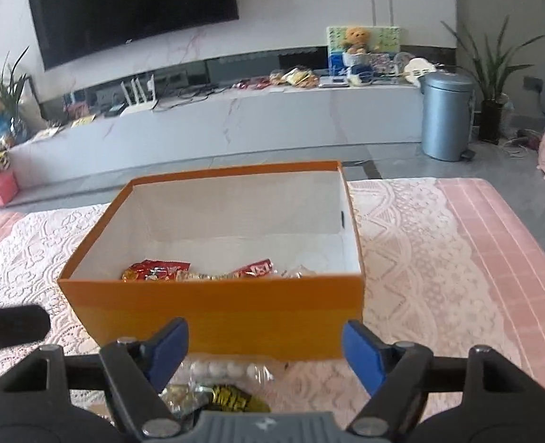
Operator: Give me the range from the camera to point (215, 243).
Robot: 51.0 cm
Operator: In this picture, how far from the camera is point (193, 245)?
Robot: 51.2 cm
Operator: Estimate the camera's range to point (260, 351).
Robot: 32.6 cm
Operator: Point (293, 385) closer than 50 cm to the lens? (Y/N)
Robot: Y
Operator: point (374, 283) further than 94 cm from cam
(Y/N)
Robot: N
